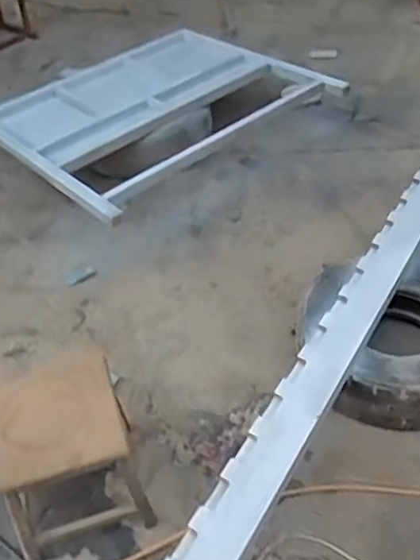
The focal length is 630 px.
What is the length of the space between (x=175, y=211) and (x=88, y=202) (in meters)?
0.350

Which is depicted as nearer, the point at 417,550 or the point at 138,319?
the point at 417,550

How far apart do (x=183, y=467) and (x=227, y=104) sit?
1506 millimetres

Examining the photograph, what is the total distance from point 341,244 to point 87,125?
3.350ft

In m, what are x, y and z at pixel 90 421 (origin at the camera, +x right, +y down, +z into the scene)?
(-0.251, 0.293, 1.297)

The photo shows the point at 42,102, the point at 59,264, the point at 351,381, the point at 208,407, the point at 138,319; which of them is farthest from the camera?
the point at 42,102

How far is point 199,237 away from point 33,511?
106.5 cm

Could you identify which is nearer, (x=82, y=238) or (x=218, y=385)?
(x=218, y=385)

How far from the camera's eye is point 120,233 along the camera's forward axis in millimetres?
2093

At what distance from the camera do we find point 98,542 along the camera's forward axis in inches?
55.17

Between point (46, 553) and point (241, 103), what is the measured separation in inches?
71.25

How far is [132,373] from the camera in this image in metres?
1.743

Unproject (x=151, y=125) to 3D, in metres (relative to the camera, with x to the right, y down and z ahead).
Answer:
(-0.226, -0.586, 2.357)

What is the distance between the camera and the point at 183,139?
2398mm

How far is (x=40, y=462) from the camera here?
1233mm

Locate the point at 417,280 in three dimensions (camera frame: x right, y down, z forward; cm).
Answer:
(55.3, 0.0, 171.2)

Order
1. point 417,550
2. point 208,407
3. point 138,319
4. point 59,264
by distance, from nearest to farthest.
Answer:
point 417,550, point 208,407, point 138,319, point 59,264

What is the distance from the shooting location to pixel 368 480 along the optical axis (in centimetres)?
146.4

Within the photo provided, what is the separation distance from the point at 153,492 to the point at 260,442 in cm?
31.8

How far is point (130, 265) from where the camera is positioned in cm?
205.8

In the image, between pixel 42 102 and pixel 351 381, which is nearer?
pixel 351 381

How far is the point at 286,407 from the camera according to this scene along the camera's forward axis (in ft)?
4.594

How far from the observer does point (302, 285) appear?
6.330 feet
